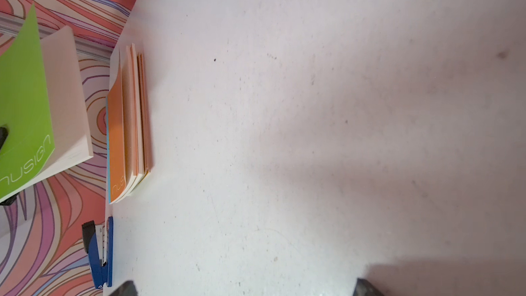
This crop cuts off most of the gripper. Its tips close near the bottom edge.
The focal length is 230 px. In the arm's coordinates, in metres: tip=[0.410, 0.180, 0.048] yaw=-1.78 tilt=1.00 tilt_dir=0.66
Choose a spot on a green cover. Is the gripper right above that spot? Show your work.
Green cover: pixel (18, 110)
Spot straight below the gripper: (304, 273)
Gap right in the picture ≈ -0.336 m
Gap up in the picture ≈ 0.136 m
Picture right, in the arm's axes = (cos(yaw), sin(yaw)) = (cos(-1.78), sin(-1.78)) = (-0.208, -0.978)
Picture up, in the arm's axes = (-sin(yaw), cos(yaw)) = (0.978, -0.208)
Move = gap right * picture right + gap up * picture up = -0.336 * (-0.208, -0.978) + 0.136 * (0.978, -0.208) = (0.203, 0.300) m
Target = tip + move = (0.410, 0.180) + (0.203, 0.300) = (0.613, 0.480) m
Distance to move = sqrt(0.203^2 + 0.300^2) = 0.362 m
Lined up (within 0.02 m)? 0.362 >= 0.02, so no
